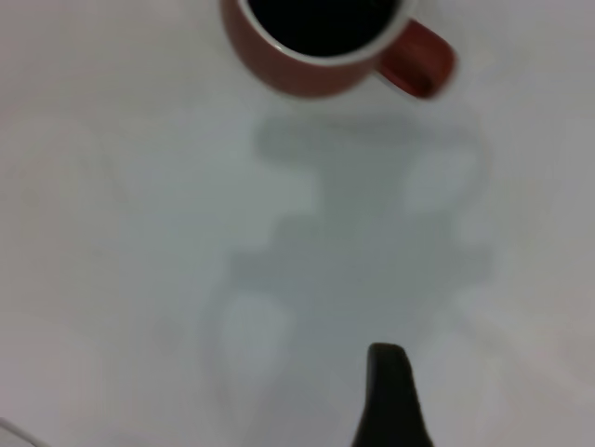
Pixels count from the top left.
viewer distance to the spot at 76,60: 32cm
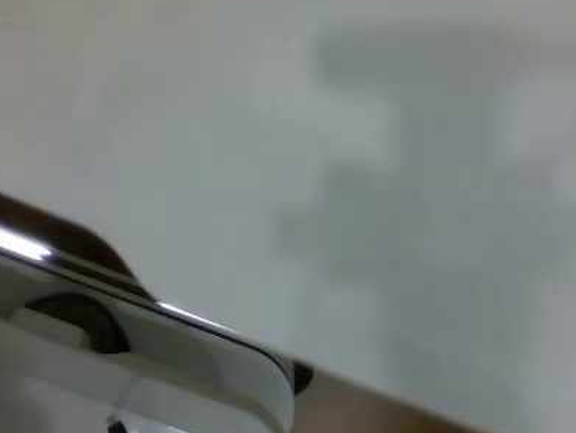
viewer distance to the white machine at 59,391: 59cm
